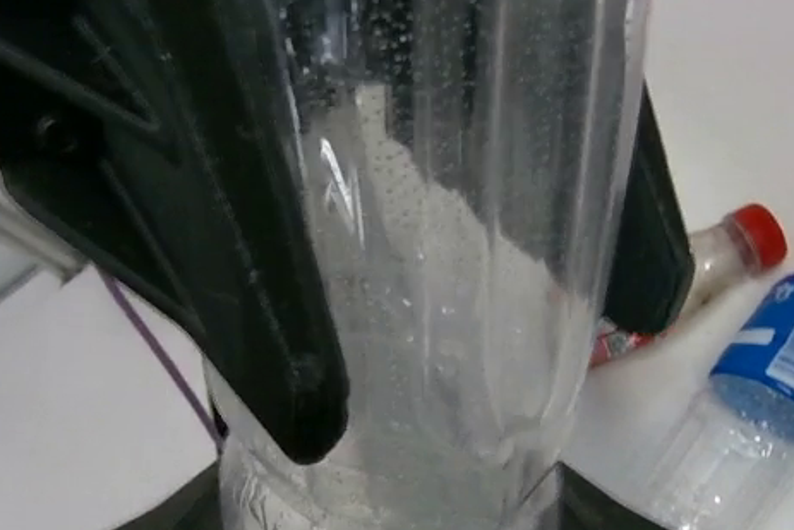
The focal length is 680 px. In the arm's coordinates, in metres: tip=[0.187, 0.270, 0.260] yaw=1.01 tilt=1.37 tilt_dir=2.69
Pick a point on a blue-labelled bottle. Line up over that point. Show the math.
Blue-labelled bottle: pixel (791, 373)
Spot straight below the gripper: (385, 470)
Error right in the image ≈ 0.103 m
Error up in the image ≈ 0.098 m
Image right, in the arm's axes = (cos(yaw), sin(yaw)) = (cos(1.01), sin(1.01)) = (0.532, 0.847)
Image up, in the arm's axes = (-sin(yaw), cos(yaw)) = (-0.847, 0.532)
Move = error right · image right + error up · image up = 0.103 · (0.532, 0.847) + 0.098 · (-0.847, 0.532) = (-0.028, 0.139) m
New position = tip + move = (0.187, 0.270) + (-0.028, 0.139) = (0.159, 0.409) m
Distance to move = √((-0.028)² + 0.139²) = 0.142 m
Already lined up (within 0.02 m)? 0.142 ≥ 0.02, so no
